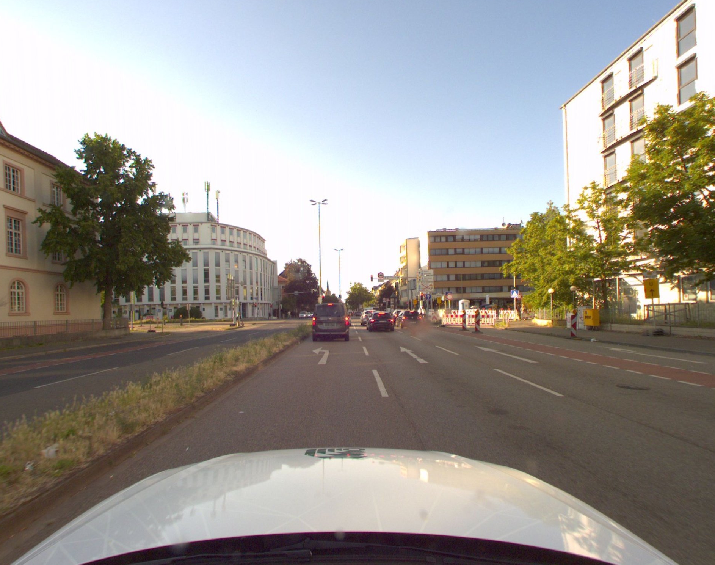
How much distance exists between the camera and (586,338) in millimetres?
18791

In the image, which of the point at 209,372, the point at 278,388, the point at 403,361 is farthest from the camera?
the point at 403,361

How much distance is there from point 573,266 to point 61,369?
26.7m

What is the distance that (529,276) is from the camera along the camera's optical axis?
101 ft

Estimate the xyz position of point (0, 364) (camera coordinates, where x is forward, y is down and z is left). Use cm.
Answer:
(1288, 307, 1370)

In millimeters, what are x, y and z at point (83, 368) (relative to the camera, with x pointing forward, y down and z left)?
(10534, 2596, 8443)

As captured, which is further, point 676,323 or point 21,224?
point 21,224

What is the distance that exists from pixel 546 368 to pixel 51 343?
25137 millimetres

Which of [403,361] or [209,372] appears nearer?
[209,372]

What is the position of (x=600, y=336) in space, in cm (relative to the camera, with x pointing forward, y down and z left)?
(1847, 265, -1157)

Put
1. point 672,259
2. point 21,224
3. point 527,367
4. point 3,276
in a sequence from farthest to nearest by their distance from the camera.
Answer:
1. point 21,224
2. point 3,276
3. point 672,259
4. point 527,367

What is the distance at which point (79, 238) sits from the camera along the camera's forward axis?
24273mm

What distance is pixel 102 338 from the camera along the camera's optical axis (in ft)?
79.9

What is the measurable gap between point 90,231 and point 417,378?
81.4ft

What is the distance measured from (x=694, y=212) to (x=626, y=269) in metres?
8.30

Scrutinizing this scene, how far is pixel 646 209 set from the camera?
16.3 meters

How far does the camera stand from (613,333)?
19943 mm

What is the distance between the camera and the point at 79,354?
50.8 ft

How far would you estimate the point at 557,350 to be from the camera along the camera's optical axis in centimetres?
1339

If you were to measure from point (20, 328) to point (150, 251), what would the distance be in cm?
941

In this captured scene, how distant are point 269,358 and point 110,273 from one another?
2385cm

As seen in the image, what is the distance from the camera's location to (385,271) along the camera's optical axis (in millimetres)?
44499

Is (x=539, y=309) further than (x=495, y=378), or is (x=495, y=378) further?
(x=539, y=309)
